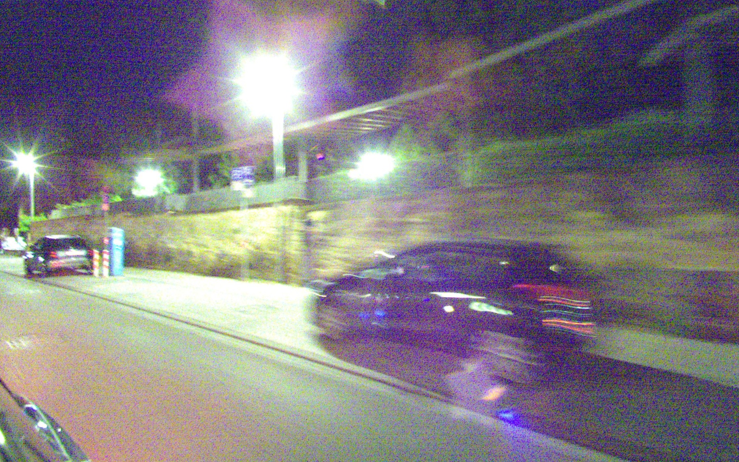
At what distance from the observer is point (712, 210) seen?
613cm

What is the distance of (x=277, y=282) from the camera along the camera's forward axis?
12.8 metres

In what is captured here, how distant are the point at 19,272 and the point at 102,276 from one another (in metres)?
5.55

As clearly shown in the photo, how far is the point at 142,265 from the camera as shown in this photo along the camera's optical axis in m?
18.2

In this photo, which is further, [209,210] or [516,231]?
[209,210]

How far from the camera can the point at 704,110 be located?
8.18 metres

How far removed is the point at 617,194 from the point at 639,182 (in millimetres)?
371

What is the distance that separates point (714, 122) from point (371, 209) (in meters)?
7.02

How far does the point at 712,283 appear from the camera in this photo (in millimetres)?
5731

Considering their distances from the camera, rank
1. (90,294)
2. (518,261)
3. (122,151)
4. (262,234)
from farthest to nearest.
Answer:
(122,151)
(262,234)
(90,294)
(518,261)

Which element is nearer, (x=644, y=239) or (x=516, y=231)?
(x=644, y=239)

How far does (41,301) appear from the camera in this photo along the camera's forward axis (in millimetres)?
9897

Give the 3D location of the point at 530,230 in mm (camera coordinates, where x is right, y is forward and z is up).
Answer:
(3139, 7870, 16)

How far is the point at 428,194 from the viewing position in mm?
9485

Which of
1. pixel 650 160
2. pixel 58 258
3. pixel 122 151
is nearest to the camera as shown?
pixel 650 160

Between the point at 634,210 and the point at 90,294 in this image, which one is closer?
the point at 634,210

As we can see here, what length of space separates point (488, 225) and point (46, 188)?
140 ft

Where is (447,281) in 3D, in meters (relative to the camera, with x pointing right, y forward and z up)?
(0.91, 4.71, -0.57)

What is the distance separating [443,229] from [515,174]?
7.38 feet

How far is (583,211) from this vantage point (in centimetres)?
729

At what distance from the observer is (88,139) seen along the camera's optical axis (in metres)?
41.1

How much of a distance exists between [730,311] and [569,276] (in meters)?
3.40

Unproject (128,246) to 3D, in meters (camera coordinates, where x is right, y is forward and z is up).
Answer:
(-11.34, 19.11, -0.72)
